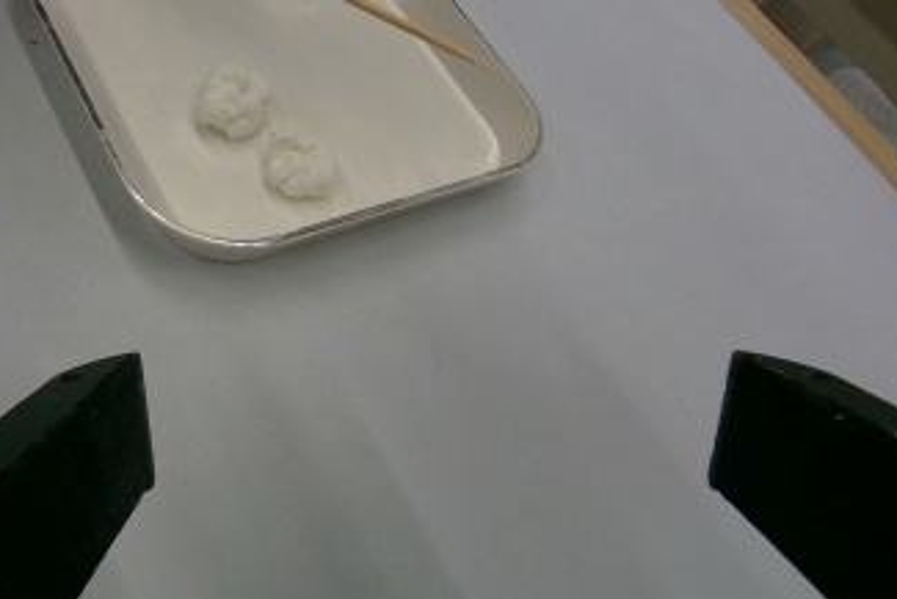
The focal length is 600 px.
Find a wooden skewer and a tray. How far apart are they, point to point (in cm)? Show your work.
Wooden skewer: at (434, 37), depth ≈ 24.1 cm
Tray: at (426, 122), depth ≈ 22.3 cm
Offset in the image plane ≈ 4.2 cm
Depth offset = 24.1 − 22.3 = 1.8 cm
Total distance = √(offset in the image plane² + depth offset²) = √(4.2² + 1.8²) = 4.6 cm
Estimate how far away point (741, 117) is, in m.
0.306
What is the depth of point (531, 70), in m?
0.265
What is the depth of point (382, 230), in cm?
19.6
